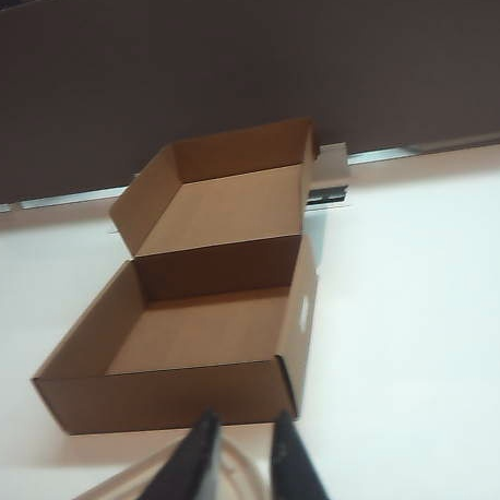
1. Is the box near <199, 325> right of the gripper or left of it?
Left
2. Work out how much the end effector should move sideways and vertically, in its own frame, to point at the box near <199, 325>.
Left 4 in, down 10 in
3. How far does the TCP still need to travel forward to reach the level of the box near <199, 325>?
13 in
